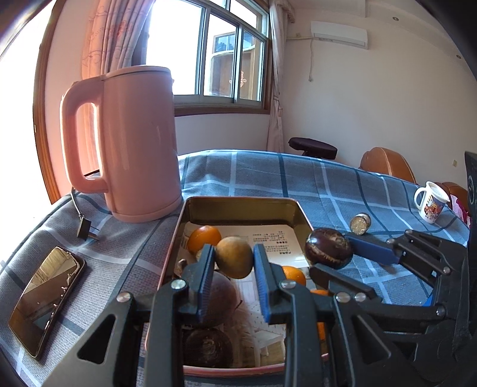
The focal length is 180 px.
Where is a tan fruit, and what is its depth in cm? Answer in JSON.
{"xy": [234, 257], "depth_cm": 10.9}
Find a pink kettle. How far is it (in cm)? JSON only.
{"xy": [134, 131], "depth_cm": 20.5}
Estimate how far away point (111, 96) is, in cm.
16.3
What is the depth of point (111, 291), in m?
0.139
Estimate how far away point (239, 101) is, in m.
1.674
